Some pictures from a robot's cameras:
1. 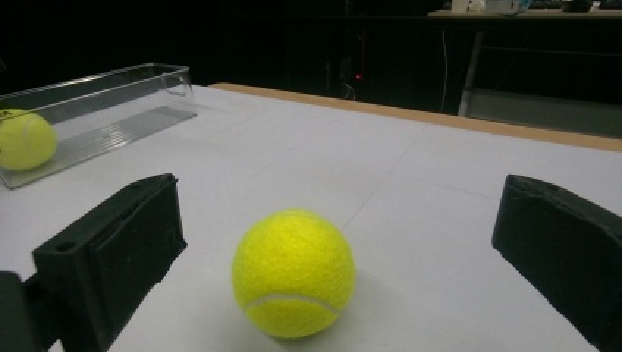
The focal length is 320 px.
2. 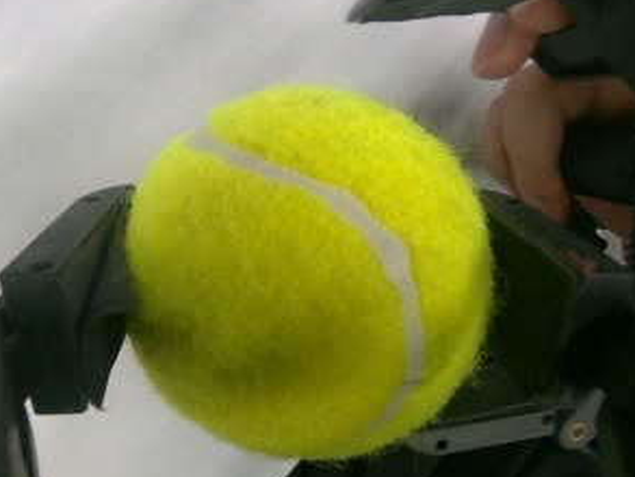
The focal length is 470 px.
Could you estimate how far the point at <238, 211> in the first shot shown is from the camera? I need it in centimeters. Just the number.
27.9
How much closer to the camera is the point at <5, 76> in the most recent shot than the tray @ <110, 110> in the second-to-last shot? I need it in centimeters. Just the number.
23.6
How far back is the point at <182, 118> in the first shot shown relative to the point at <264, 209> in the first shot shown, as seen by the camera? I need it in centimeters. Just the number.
19.5
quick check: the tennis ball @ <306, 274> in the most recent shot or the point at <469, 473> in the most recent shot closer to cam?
tennis ball @ <306, 274> in the most recent shot
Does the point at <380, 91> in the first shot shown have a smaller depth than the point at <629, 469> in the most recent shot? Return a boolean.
false
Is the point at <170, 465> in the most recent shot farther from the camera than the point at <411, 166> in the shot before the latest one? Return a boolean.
false
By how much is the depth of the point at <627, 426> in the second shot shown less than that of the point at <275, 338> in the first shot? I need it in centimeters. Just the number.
10.2
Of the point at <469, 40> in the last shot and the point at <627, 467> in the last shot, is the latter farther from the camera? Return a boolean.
false
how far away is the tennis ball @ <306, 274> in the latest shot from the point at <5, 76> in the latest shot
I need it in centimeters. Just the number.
13.9
